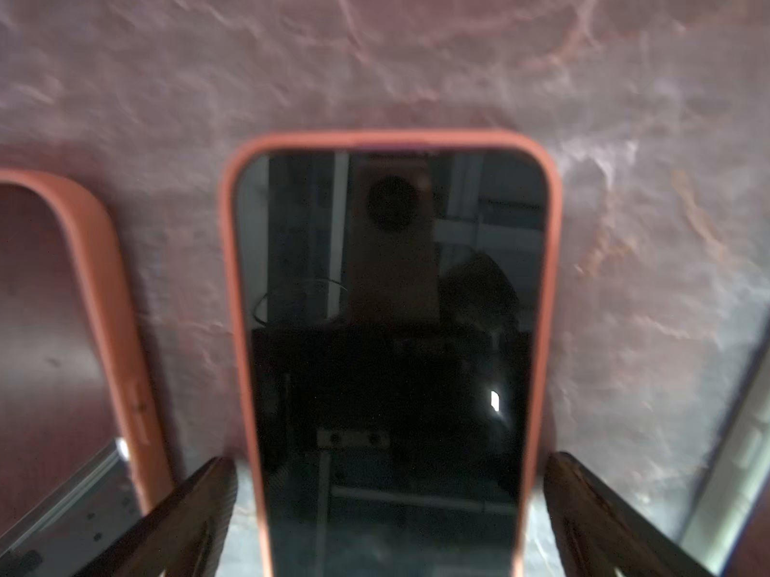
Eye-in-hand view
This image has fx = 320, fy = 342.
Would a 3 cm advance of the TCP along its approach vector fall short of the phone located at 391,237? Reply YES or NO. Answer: NO
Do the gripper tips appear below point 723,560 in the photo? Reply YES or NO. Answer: NO
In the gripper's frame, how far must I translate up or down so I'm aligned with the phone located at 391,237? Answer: 6.2 cm up
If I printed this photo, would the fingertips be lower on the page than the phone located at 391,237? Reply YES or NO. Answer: YES
